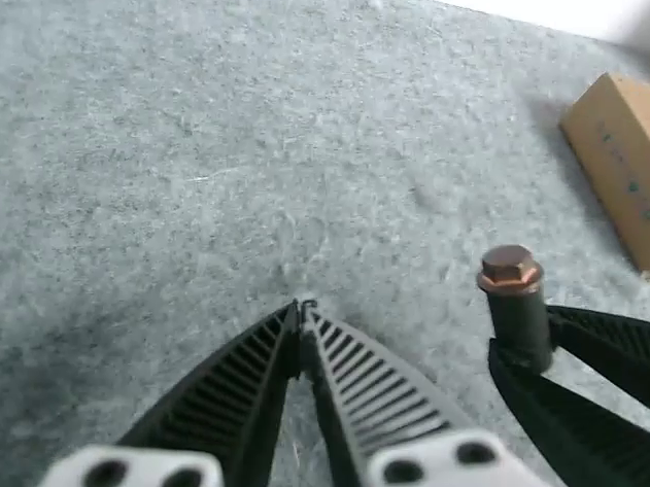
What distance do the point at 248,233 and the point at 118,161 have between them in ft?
0.245

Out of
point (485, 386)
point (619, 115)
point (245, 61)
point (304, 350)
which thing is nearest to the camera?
point (304, 350)

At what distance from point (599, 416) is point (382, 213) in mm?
157

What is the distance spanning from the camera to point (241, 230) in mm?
235

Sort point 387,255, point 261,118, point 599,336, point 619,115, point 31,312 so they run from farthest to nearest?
point 619,115 > point 261,118 > point 387,255 > point 31,312 > point 599,336

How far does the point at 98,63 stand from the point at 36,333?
0.535ft

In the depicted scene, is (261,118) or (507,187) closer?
(261,118)

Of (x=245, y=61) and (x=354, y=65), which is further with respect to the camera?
(x=354, y=65)

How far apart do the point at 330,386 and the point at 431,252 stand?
0.593ft

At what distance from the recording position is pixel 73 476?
0.069m

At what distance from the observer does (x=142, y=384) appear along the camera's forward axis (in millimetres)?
183

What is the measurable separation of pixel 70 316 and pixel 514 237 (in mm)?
248

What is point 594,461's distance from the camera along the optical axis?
124 millimetres

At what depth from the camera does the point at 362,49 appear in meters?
0.354

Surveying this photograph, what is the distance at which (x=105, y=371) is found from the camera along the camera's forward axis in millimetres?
182

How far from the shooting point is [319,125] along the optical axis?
29.5 centimetres

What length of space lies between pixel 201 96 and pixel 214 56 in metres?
0.040

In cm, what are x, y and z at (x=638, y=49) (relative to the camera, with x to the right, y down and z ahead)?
(35.8, -22.1, 52.9)

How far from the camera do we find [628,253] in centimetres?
31.7

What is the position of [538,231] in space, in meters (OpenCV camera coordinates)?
(0.139, -0.008, 0.303)

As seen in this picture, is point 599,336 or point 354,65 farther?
point 354,65

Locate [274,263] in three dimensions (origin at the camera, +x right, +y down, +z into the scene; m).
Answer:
(-0.025, 0.010, 0.230)

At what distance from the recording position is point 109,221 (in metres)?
0.216
